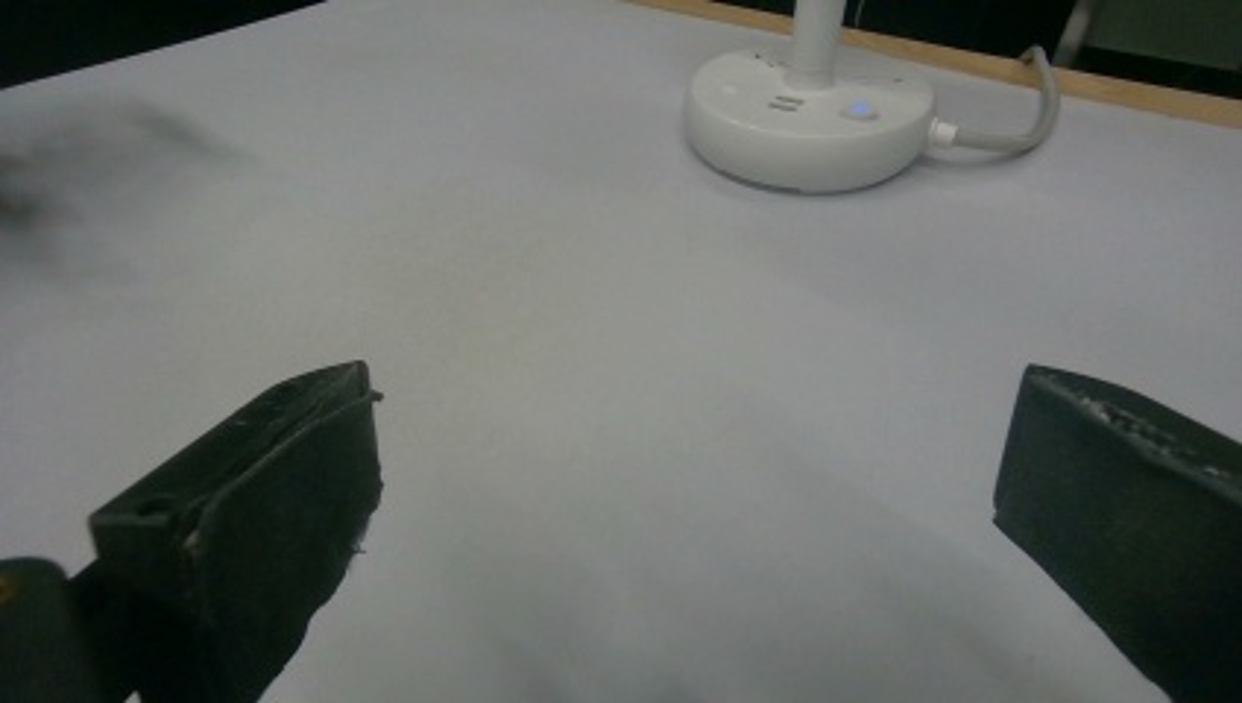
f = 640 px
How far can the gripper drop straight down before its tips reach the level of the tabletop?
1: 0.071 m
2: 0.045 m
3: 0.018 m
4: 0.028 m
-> 1
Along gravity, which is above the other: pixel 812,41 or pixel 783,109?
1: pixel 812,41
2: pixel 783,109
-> 1
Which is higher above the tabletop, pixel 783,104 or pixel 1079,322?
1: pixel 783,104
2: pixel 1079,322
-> 1
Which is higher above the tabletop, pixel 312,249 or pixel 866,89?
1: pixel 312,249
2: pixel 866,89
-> 2
